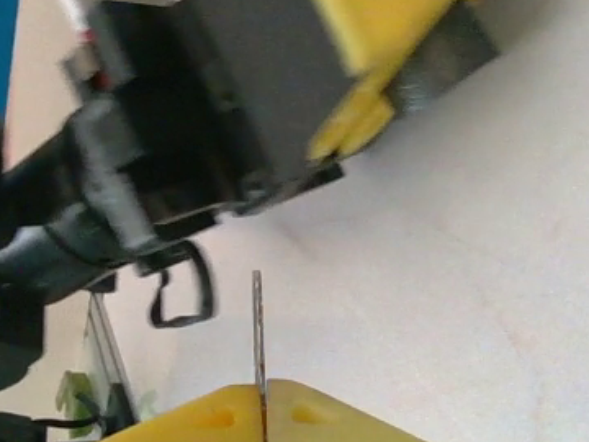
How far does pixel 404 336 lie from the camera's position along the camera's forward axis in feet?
0.75

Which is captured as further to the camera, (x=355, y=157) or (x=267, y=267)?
(x=267, y=267)

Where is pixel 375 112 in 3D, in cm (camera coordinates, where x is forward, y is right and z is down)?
(18.5, 2.3, -3.1)

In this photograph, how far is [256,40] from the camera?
164 mm

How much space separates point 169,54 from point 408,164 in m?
0.10

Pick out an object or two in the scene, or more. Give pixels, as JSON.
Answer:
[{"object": "key", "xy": [259, 347]}]

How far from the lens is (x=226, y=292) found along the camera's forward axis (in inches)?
15.04

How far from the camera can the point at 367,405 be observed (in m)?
0.24

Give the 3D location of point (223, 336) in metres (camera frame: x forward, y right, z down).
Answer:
(0.382, -0.042, 0.068)

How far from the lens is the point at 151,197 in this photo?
16.9cm

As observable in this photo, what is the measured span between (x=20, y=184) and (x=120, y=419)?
0.40 metres

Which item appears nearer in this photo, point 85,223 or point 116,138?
point 116,138

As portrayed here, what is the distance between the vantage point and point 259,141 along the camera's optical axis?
17.2 cm

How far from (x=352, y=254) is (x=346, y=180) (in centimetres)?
3.2

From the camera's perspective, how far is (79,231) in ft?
0.71

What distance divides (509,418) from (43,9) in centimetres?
65.9

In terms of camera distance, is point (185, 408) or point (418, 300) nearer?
point (185, 408)

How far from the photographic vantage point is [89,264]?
22.9cm
